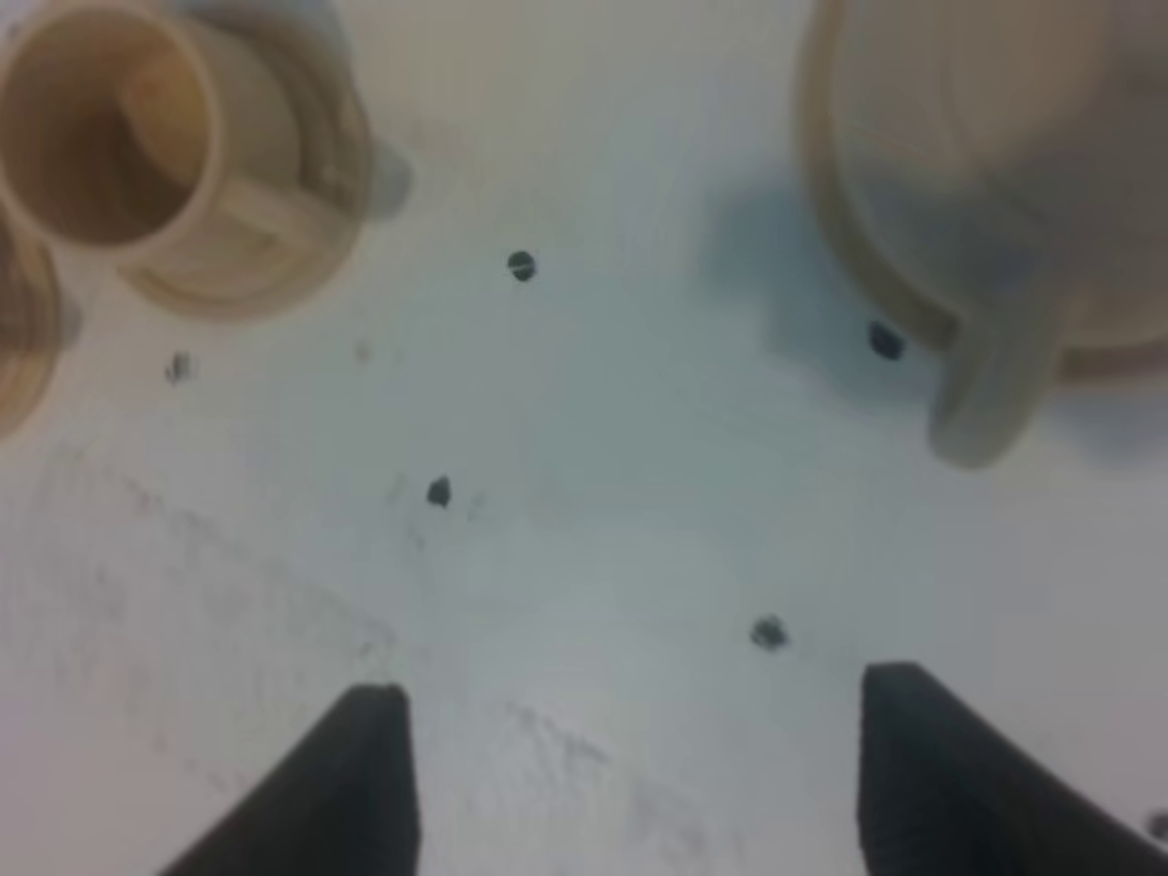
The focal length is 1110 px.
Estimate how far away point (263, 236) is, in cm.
23.9
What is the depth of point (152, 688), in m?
0.280
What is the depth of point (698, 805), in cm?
25.1
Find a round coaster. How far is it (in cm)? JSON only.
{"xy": [281, 278], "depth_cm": 25.5}
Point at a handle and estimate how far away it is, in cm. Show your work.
Pixel: (294, 218)
Opposite edges: (271, 234), (293, 190)
Span in the image = √((293 − 271)² + (234 − 190)²) = 49 px
True span ≈ 1.1 cm
Depth = focal length × true span ÷ span in the image = 1110 × 1.1 ÷ 49 = 24.9 cm
